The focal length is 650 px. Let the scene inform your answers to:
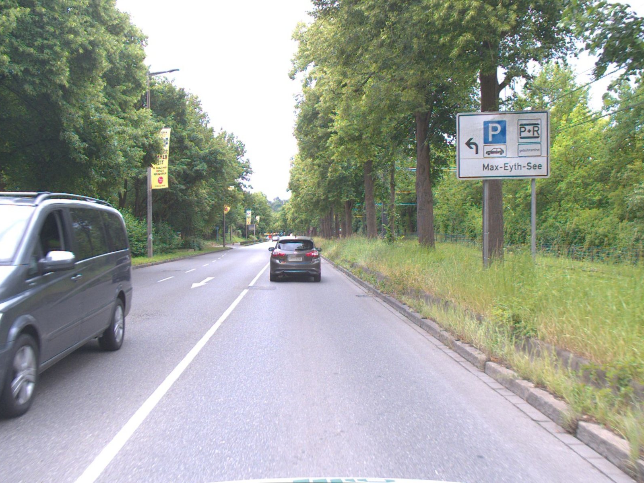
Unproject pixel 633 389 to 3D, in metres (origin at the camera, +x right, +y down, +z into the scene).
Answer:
(2.43, 1.10, 5.12)

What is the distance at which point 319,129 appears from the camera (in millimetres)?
37918

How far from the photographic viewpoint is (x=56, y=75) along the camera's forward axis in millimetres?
18178

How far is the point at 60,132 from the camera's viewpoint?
22.9 metres

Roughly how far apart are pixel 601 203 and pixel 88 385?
44.2 m

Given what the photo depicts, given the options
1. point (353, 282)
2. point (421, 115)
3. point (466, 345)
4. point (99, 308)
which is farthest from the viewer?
point (421, 115)

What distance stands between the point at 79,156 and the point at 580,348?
19076mm

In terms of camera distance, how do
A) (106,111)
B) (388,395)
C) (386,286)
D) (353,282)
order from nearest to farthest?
1. (388,395)
2. (386,286)
3. (353,282)
4. (106,111)

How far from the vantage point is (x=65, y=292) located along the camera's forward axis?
21.3 ft

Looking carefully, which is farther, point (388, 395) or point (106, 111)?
point (106, 111)

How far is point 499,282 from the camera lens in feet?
30.1

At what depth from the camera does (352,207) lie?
182ft

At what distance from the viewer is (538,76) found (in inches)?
562

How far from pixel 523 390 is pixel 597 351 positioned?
811 millimetres

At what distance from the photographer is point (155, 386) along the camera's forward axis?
260 inches

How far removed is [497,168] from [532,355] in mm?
6554

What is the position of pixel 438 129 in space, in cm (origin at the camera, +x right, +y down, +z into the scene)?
(406, -370, 2264)

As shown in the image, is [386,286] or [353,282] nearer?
[386,286]

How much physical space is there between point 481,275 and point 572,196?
123 feet

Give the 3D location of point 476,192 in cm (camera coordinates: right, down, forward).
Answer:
(1719, -515, 7258)

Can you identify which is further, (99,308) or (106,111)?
(106,111)

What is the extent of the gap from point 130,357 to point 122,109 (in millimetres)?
25041

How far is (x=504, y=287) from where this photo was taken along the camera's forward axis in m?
9.46
